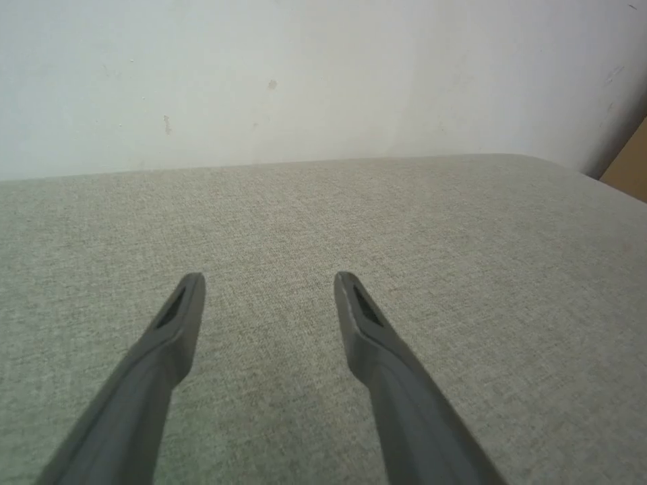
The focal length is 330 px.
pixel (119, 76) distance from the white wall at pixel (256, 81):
148 mm
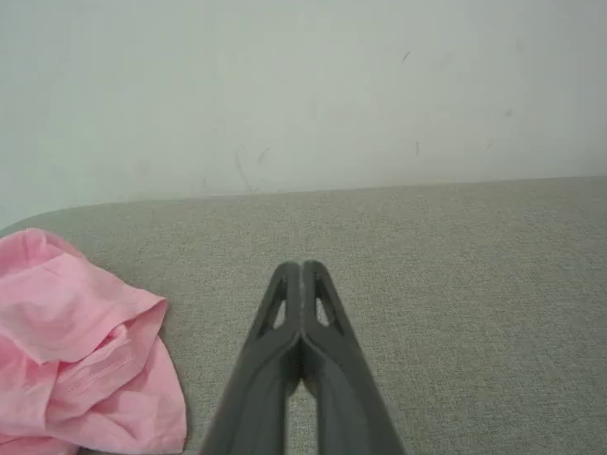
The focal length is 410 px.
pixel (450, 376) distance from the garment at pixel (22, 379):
237 mm
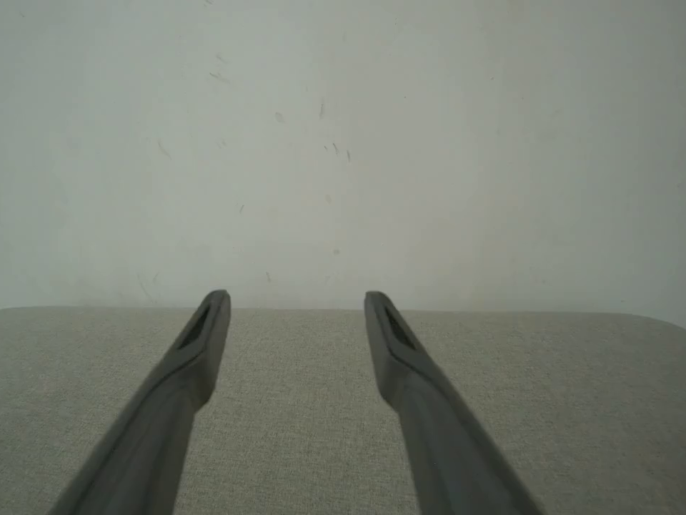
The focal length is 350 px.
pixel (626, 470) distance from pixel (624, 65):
446 mm
